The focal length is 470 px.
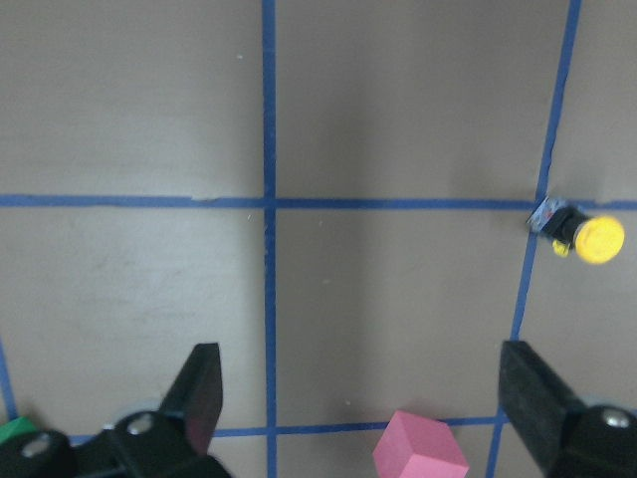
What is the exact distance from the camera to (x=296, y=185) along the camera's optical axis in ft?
1.28

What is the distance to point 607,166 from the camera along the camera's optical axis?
0.41 m

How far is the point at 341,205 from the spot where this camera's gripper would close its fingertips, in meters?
0.25

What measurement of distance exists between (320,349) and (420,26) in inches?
11.49

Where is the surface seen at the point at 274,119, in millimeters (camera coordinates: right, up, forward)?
(-42, 95, 370)

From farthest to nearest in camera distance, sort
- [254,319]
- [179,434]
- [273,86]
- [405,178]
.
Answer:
[254,319] → [405,178] → [273,86] → [179,434]

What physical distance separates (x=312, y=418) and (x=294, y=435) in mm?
27

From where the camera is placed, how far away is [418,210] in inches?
16.06

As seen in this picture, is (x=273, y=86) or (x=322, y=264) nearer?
(x=273, y=86)

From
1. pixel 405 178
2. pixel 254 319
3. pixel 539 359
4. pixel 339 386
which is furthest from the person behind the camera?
pixel 339 386

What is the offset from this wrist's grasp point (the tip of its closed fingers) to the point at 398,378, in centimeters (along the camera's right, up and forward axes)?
(6.0, -10.1, 30.3)

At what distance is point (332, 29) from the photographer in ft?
1.16

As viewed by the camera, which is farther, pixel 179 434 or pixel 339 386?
pixel 339 386

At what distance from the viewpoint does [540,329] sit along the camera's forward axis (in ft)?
1.51

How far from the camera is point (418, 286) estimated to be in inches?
16.98

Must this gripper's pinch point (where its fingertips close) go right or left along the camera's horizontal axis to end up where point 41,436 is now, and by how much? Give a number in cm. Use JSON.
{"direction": "left", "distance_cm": 7.0}

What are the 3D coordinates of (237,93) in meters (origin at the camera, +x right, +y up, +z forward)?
(-0.069, 0.112, 0.361)

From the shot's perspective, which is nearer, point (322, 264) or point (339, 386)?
point (322, 264)

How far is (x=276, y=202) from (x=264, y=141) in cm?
5.1

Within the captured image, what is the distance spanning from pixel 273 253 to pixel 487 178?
0.20 meters

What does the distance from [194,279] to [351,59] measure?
0.23 m

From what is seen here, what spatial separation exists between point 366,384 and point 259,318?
12.9cm

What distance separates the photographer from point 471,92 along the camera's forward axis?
380 millimetres

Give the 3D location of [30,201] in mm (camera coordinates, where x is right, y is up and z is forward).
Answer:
(-236, 29, 369)

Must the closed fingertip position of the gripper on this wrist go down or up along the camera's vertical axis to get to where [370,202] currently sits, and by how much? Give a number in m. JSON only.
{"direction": "up", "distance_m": 0.069}

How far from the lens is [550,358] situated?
0.47m

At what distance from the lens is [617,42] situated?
0.38 metres
